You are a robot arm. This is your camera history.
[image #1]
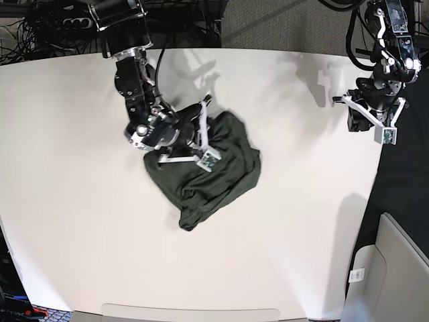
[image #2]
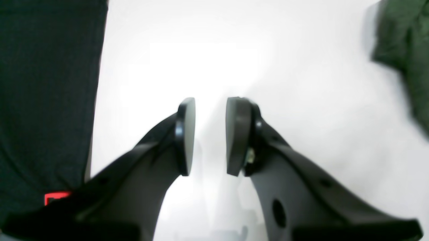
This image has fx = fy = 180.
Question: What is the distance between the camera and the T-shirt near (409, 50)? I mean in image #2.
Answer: 184 millimeters

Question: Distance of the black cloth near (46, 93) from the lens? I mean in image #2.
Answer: 209 millimeters

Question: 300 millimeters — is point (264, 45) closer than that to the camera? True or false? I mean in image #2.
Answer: true

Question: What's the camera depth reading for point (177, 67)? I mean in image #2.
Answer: 204 millimeters

